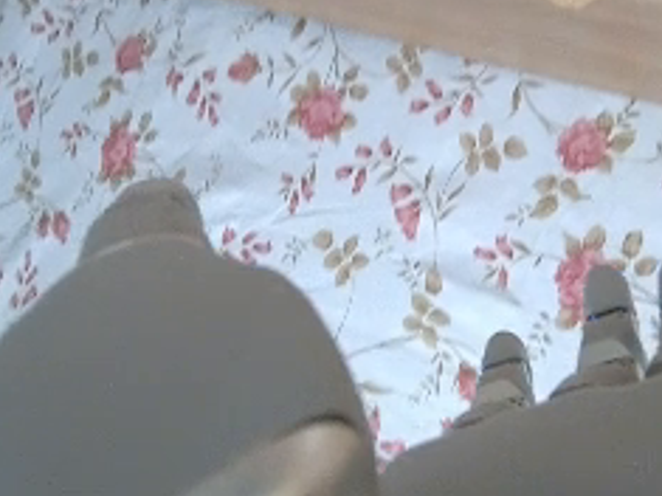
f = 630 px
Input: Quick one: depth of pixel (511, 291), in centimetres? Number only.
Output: 56.2
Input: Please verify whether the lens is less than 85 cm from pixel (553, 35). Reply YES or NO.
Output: YES
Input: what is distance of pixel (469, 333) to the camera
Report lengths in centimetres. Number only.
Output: 57.4
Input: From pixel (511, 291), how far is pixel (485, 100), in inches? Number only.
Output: 7.1
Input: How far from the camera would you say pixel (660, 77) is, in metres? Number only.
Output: 0.483
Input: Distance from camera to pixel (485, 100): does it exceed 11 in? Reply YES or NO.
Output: YES
